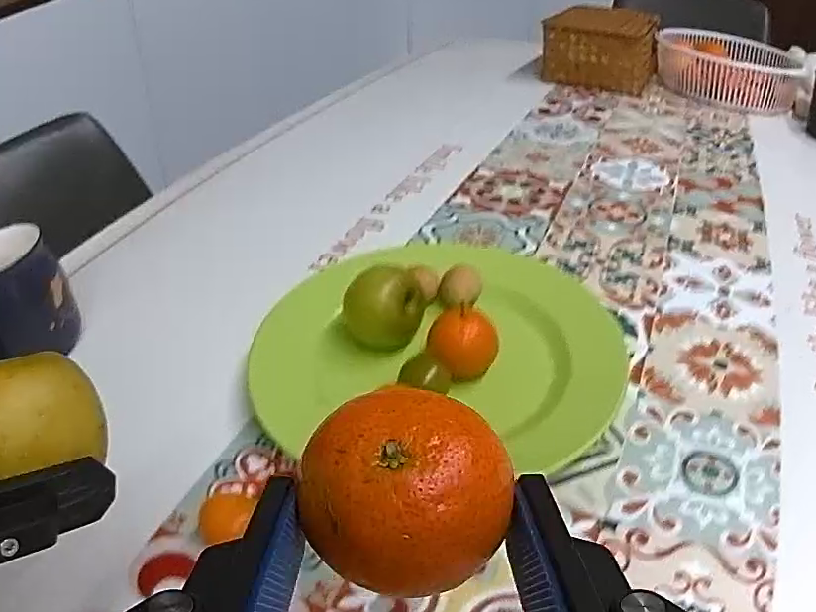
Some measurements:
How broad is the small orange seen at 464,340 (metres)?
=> 0.040m
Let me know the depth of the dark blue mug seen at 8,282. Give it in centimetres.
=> 33.5cm
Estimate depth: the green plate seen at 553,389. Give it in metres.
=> 0.336m
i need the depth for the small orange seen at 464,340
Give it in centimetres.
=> 33.3cm
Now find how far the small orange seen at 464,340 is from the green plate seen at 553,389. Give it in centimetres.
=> 5.8cm
